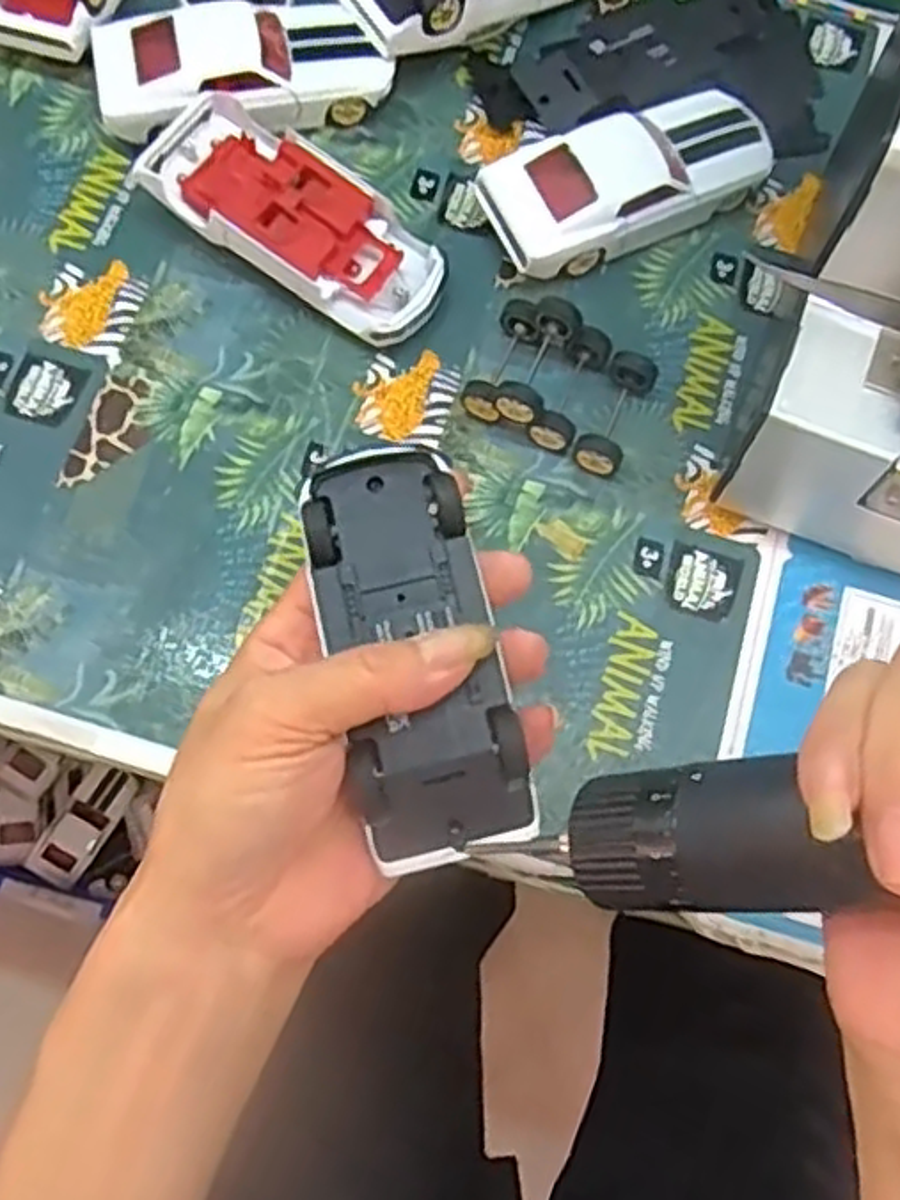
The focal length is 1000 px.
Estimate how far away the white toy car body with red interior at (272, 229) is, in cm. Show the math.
Edge pixels: (163, 129), (435, 306)
Physical span: about 13.8 cm
Apparent span = sqrt((435 - 163)^2 + (306 - 129)^2) = 325 px
Depth = focal length * physical span / apparent span = 1000 * 13.8 / 325 = 42.5 cm
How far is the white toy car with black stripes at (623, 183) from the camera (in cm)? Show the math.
Edge pixels: (492, 231), (760, 118)
Physical span: about 12.8 cm
Apparent span = sqrt((760 - 492)^2 + (231 - 118)^2) = 291 px
Depth = focal length * physical span / apparent span = 1000 * 12.8 / 291 = 44.0 cm
